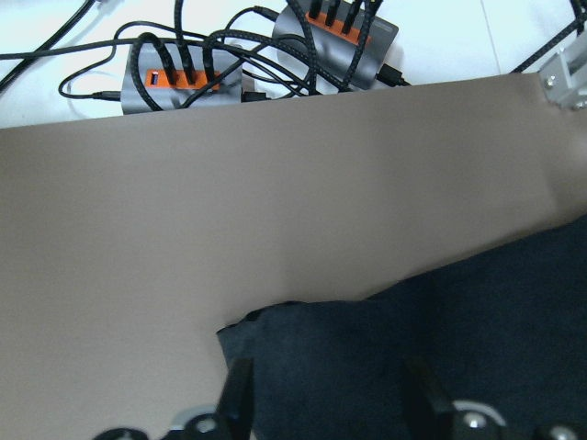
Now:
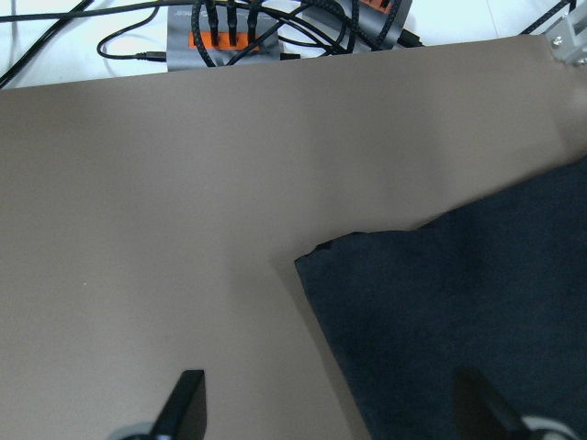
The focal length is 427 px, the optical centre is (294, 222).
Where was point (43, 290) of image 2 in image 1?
out of view
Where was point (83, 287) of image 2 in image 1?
out of view
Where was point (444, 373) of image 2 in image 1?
out of view
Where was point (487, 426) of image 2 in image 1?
on the gripper
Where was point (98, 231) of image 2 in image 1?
out of view
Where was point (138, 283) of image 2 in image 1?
out of view
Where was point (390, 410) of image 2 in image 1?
out of view
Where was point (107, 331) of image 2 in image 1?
out of view
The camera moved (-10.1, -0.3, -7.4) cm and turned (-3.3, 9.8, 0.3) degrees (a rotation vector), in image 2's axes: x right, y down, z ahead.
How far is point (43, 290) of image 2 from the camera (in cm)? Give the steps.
Match in image 1: out of view, so can't triangulate
Depth by eye: about 26.1 cm
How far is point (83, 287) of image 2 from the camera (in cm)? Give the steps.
Match in image 1: out of view, so can't triangulate
Depth by eye: about 26.5 cm
